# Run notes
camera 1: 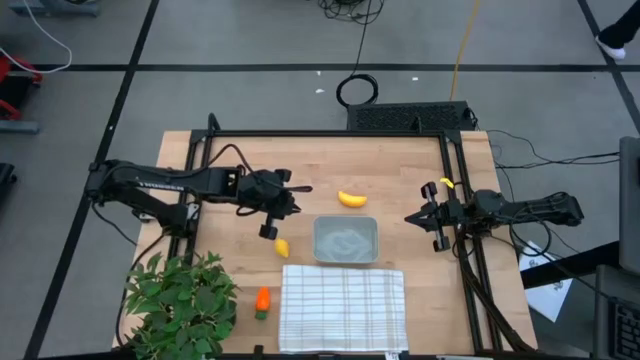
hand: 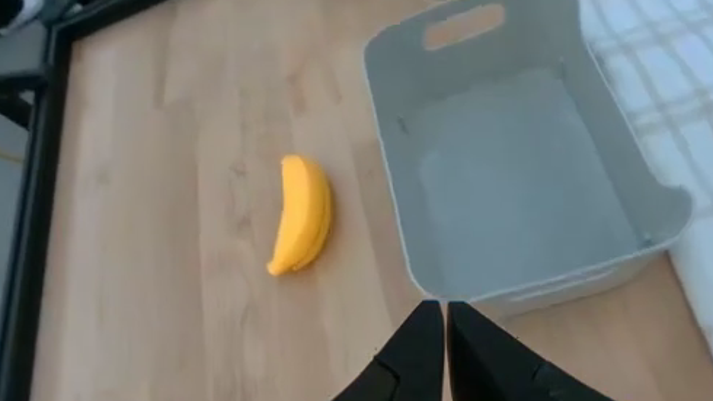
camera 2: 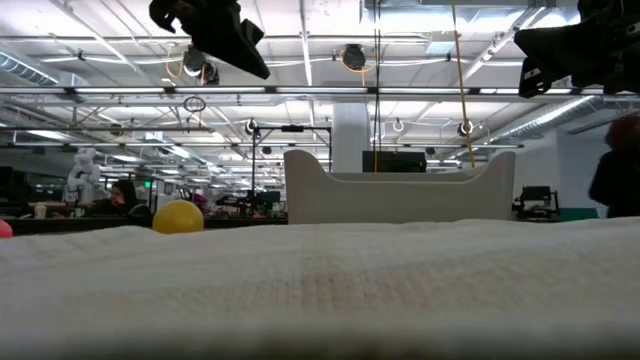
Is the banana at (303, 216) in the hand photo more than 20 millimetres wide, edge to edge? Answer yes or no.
Yes.

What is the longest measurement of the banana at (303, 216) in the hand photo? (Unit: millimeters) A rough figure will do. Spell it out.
Eighty-four millimetres.

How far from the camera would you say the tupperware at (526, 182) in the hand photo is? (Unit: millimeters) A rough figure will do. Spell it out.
Three hundred twenty-one millimetres.

